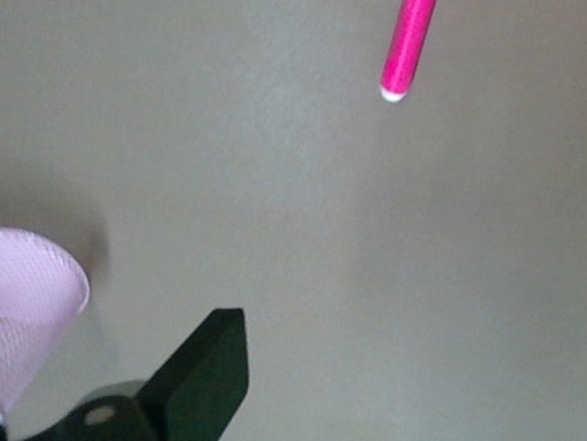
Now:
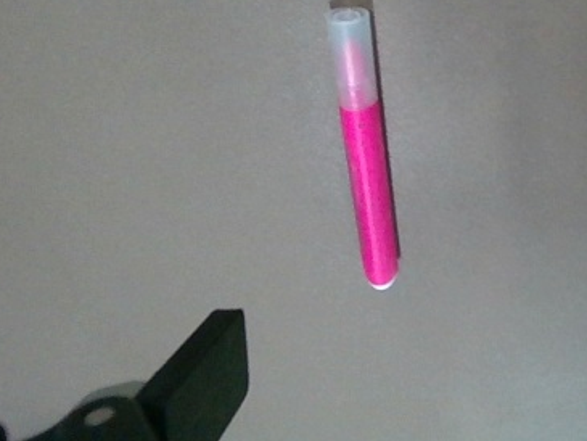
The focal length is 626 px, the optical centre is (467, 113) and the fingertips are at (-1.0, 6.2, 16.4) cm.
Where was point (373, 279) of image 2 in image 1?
[389, 87]
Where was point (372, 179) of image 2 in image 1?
out of view
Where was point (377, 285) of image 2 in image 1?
[389, 95]
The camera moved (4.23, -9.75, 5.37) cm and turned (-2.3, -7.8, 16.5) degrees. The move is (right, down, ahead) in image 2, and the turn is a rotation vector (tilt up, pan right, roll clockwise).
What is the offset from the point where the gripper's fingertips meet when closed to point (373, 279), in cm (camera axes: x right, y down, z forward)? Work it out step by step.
Same point in image 1: (389, 87)
Lens distortion: small
With the camera's turn undone = (389, 87) rotated by (2.3, 7.8, -16.5) degrees = (466, 73)
Disparity in y = 73 - 279 = -206 px
Pixels from centre = 73 - 113 = -40 px
Depth = (focal length * move down - pixels from centre * move ahead) / disparity = (626 * (-9.75) - (-40) * 5.37) / (-206) = (-6103.5 - (-214.8)) / (-206) = -5888.7 / (-206) = 28.6 cm
Right of the camera = (x - centre x) * depth / focal length = (373 - 467) * 28.6 / 626 = -4.3 cm
Down from the camera = (y - centre y) * depth / focal length = (279 - 113) * 28.6 / 626 = 7.6 cm
Offset = (right, down, depth) - fingertips = (-4.3, 7.6, 28.6) - (-1.0, 6.2, 16.4) = (-3.3, 1.4, 12.2) cm
Would the fingertips close on that exact spot? no
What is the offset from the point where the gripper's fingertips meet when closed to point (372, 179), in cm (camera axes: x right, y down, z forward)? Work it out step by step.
Same point in image 1: out of view, so can't triangulate
Depth ~ 25.5 cm
Right of the camera = (x - centre x) * depth / focal length = (372 - 467) * 25.5 / 626 = -3.9 cm
Down from the camera = (y - centre y) * depth / focal length = (179 - 113) * 25.5 / 626 = 2.7 cm
Offset = (right, down, depth) - fingertips = (-3.9, 2.7, 25.5) - (-1.0, 6.2, 16.4) = (-2.9, -3.5, 9.1) cm
Would the fingertips close on that exact spot? no
